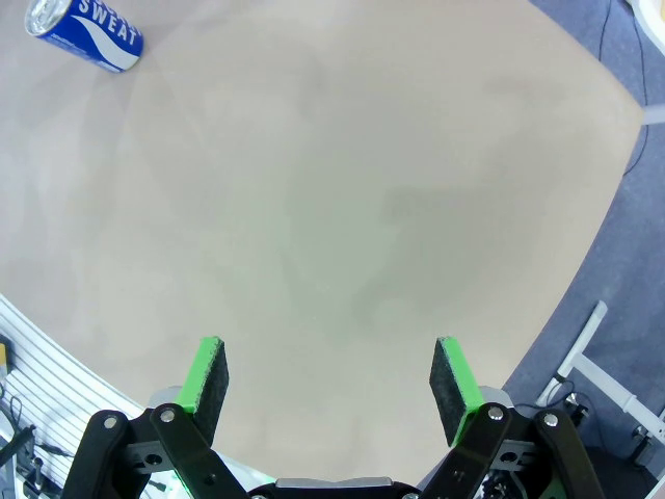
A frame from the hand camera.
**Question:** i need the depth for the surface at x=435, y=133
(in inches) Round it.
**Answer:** It's roughly 13 in from the lens.

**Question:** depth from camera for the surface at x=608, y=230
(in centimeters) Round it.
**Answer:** Around 125 cm.

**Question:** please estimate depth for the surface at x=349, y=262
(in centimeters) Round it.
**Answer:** Approximately 35 cm.

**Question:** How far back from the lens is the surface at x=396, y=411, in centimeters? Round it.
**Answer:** It's roughly 38 cm from the lens.

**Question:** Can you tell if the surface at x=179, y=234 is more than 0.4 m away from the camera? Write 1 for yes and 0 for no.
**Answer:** 0

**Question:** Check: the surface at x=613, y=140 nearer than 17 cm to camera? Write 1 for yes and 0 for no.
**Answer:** 0

